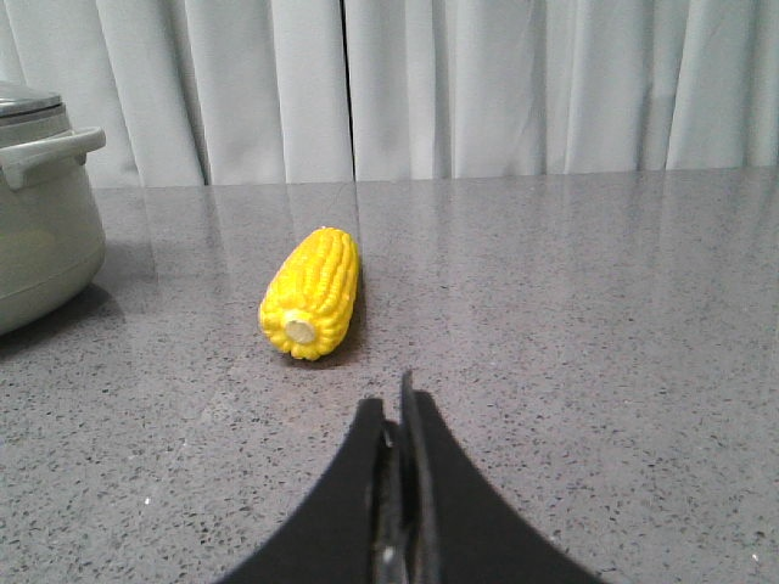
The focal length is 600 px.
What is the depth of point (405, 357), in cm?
34.7
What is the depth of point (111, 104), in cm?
76.7
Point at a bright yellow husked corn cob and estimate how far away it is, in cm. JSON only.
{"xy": [307, 304], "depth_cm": 32.7}
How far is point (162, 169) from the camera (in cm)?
79.4
